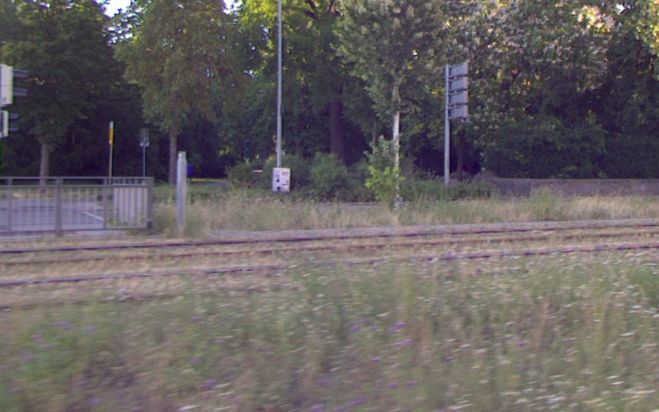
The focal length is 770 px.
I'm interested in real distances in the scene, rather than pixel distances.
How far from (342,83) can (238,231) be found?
2010 cm

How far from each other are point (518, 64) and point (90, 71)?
1973cm

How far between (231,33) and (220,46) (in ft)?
21.7

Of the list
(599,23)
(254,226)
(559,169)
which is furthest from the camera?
(559,169)

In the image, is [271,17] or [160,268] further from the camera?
[271,17]

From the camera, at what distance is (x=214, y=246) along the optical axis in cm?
1170

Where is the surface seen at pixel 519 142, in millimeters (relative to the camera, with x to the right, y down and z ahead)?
(8752, -2797, 34852)

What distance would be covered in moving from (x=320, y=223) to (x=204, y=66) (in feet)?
50.2

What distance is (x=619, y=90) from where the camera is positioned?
132 ft

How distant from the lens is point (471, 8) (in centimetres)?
3259

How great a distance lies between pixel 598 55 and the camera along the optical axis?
32.0m

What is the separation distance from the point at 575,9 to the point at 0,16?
24.6 m

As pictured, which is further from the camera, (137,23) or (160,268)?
(137,23)

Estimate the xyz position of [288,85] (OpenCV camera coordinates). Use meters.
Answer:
(-1.64, -4.69, 31.17)

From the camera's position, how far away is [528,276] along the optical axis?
272 inches

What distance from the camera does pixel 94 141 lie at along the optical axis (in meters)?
41.8

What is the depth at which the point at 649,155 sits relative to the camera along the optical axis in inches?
1467

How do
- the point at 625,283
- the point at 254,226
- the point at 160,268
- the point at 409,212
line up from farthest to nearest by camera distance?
the point at 409,212 → the point at 254,226 → the point at 160,268 → the point at 625,283

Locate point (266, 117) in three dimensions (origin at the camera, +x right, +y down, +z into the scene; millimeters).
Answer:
(-4313, -5918, 53446)

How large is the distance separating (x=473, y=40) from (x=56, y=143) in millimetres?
23605

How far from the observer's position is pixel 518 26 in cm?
3312

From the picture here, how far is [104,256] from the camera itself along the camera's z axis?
1042 cm

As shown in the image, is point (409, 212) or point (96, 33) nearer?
point (409, 212)
